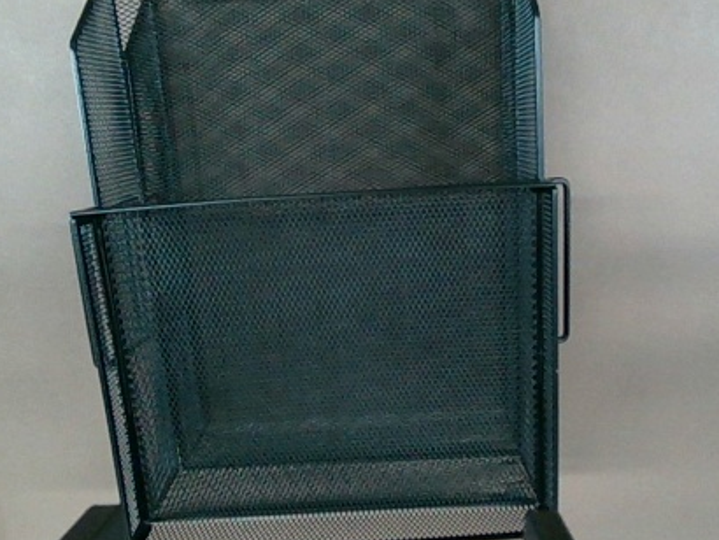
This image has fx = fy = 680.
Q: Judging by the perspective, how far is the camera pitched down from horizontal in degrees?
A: 78°
